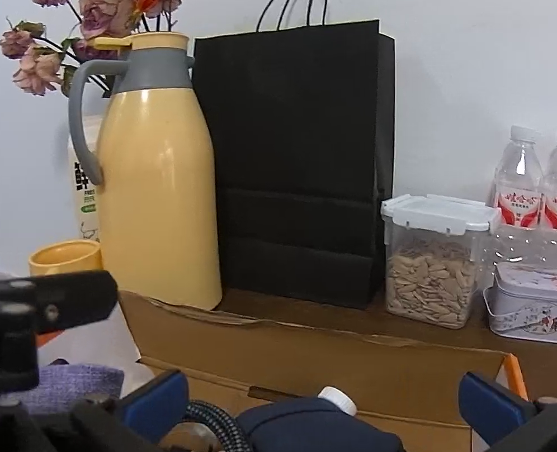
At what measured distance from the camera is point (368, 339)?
0.273 metres

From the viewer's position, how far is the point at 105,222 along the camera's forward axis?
0.424 meters

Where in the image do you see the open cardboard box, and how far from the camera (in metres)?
[325,369], 0.292 metres

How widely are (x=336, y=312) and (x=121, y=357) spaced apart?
0.247 metres

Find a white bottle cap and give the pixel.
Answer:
[339, 398]

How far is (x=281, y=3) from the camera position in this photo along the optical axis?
549mm

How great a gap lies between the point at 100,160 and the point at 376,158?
0.290 m

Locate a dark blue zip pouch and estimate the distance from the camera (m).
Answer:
(325, 448), 0.162 m

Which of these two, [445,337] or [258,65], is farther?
[258,65]

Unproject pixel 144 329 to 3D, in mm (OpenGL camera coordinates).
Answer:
(-122, -90, -351)

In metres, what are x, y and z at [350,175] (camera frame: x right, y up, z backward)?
(0.078, 0.056, -0.450)

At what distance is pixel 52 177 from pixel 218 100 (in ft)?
1.777

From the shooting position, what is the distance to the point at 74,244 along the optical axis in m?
0.494

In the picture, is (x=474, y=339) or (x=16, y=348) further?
(x=474, y=339)

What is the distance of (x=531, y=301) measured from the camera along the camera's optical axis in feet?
1.224

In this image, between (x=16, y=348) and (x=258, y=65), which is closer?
(x=16, y=348)

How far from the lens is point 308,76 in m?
0.453

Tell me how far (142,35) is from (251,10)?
0.242 meters

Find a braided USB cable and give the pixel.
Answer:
(221,436)

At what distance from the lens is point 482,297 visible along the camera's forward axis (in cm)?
44.7

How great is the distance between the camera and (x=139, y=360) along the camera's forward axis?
0.359 metres
